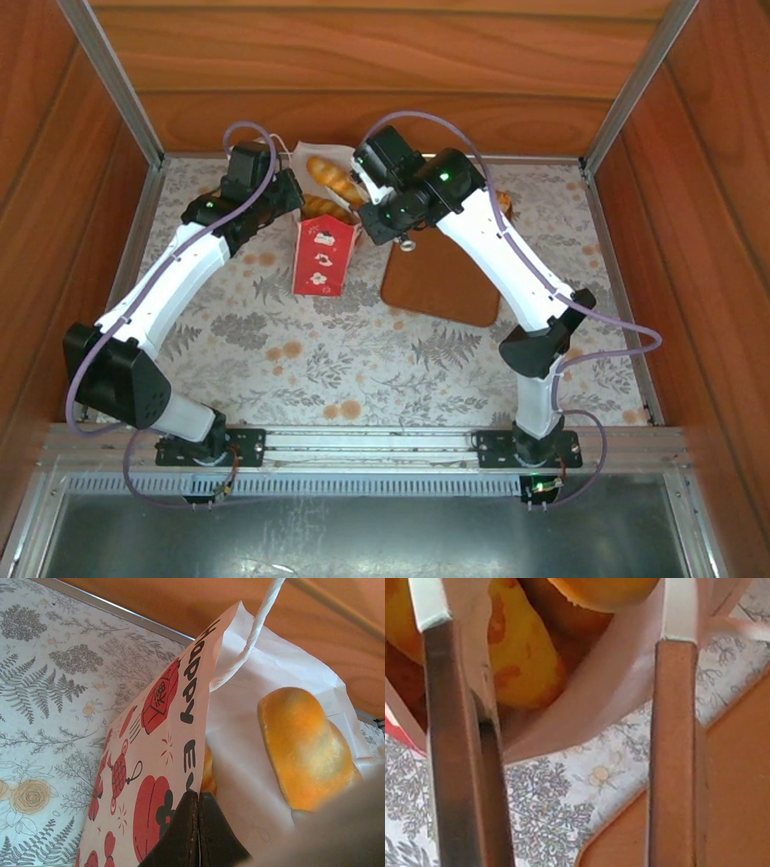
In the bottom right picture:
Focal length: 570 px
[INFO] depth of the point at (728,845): 374 millimeters
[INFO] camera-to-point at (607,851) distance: 372 millimeters
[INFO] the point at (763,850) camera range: 374 millimeters
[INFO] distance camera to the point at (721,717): 388 millimeters
